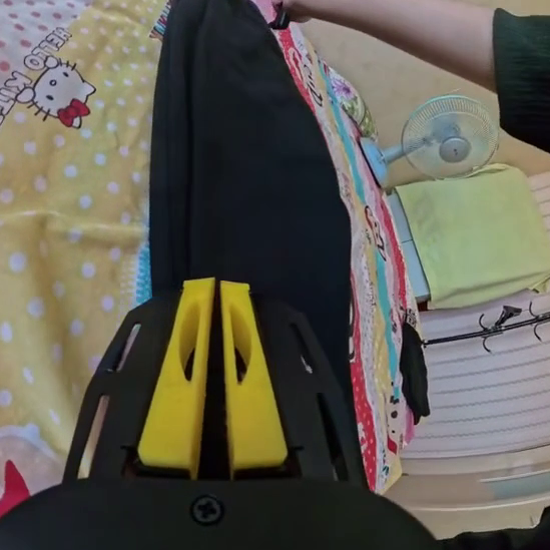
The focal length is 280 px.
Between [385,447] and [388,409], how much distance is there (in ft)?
0.360

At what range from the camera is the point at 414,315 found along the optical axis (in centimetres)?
97.1

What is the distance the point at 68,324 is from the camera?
0.358ft

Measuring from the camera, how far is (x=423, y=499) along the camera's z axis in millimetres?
1483

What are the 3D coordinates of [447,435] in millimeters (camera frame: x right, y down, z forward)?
(1516, 1290, 1951)

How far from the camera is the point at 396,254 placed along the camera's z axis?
1068 millimetres

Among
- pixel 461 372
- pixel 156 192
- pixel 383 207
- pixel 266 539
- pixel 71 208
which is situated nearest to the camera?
pixel 266 539

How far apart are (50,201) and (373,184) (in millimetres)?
1174

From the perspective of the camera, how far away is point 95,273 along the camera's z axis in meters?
0.129

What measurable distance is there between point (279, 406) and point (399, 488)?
255.9cm

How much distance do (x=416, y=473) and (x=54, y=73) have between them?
9.616 feet

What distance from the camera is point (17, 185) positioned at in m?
0.099

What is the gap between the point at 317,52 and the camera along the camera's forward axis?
1127mm

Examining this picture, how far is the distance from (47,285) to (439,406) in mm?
2697

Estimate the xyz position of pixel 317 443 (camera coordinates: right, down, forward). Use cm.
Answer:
(1.2, 4.2, 6.5)

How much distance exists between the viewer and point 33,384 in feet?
0.288

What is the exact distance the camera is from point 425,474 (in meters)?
1.895

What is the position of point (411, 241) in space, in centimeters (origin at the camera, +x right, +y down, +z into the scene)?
(104.3, -25.3, 205.2)

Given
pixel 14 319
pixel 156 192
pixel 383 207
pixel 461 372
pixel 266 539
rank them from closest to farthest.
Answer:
pixel 266 539 < pixel 14 319 < pixel 156 192 < pixel 383 207 < pixel 461 372

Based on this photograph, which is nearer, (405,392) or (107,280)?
(107,280)

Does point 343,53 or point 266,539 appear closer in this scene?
point 266,539

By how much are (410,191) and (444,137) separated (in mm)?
1052
